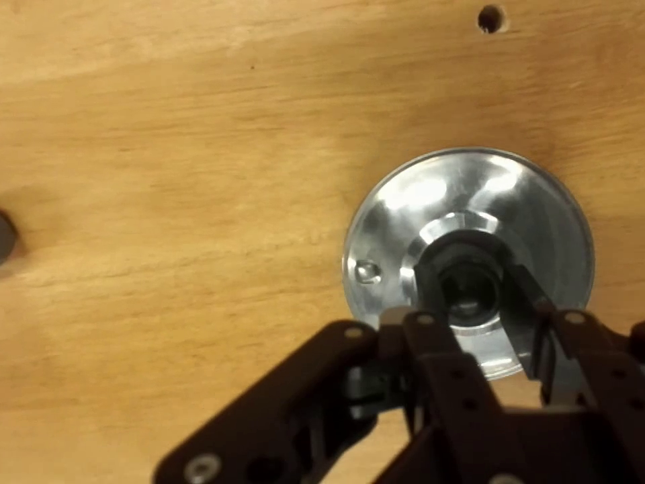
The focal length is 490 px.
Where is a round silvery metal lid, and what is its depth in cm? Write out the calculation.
Pixel: (465, 189)
Edge pixels: (345, 243), (586, 222)
Apparent span = sqrt((586 - 345)^2 + (243 - 222)^2) = 242 px
Real span: about 9.3 cm
Depth = focal length * real span / apparent span = 490 * 9.3 / 242 = 18.8 cm
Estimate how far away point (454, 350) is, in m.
0.113
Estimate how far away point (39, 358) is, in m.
0.245
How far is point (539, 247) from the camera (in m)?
0.186
